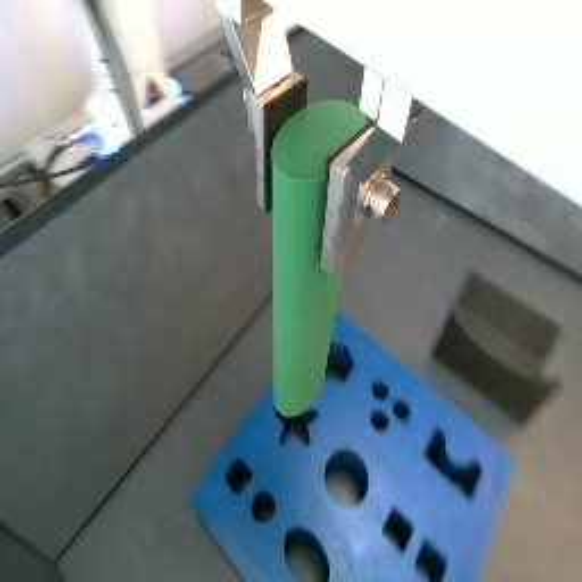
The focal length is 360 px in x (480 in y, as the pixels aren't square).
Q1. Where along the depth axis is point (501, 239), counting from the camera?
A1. About 564mm.

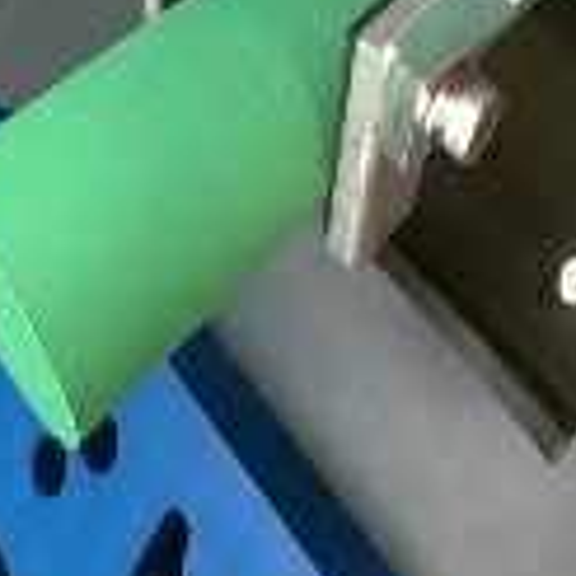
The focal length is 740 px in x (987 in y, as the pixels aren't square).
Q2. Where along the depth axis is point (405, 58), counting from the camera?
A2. About 113mm.

